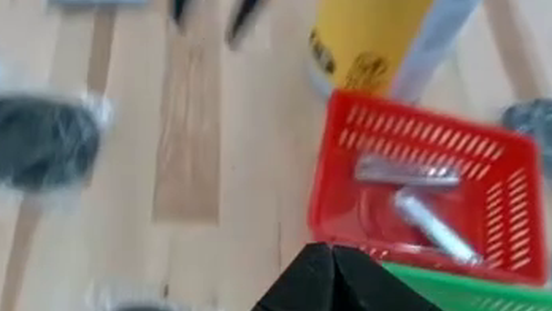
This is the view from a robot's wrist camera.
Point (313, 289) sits 8.1 centimetres from the camera.
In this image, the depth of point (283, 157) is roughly 39.6 centimetres.
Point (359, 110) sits 37.3 centimetres from the camera.
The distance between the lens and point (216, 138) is 39.7 centimetres.
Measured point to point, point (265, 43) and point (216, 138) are 10.9 centimetres apart.
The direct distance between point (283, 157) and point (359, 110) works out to 6.9 centimetres.
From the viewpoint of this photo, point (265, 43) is 45.5 centimetres away.
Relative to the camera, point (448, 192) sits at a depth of 39.4 centimetres.
